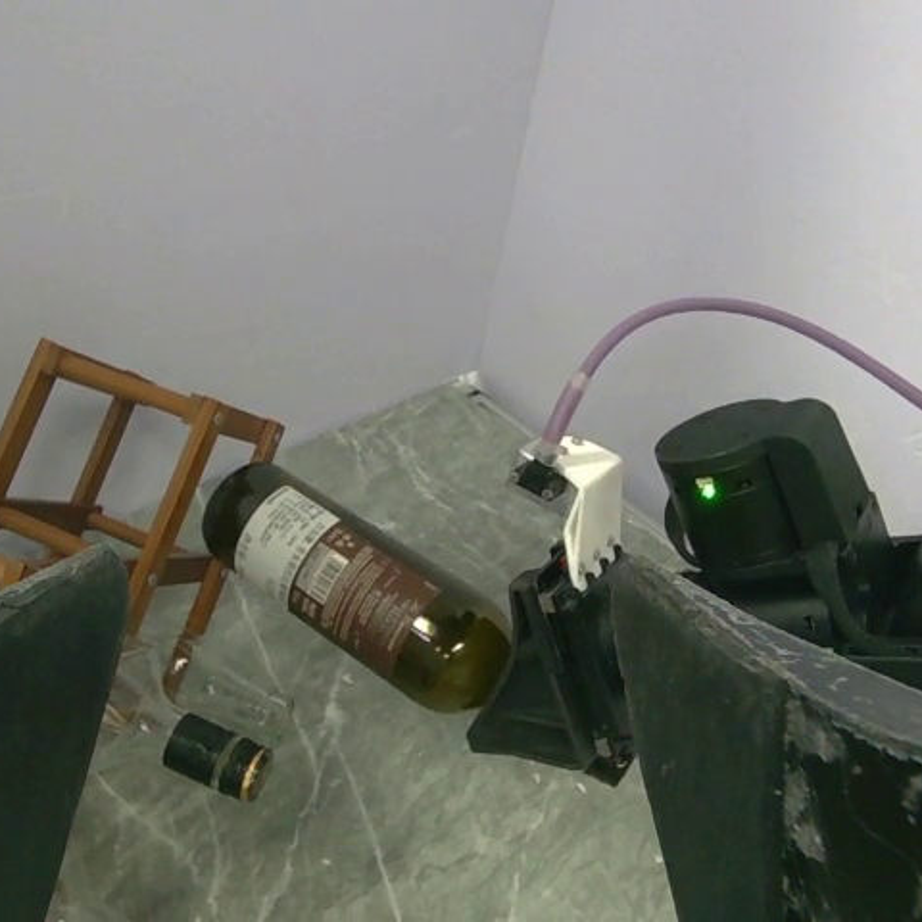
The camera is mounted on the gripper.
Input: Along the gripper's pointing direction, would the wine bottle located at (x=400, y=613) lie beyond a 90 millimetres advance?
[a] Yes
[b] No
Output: a
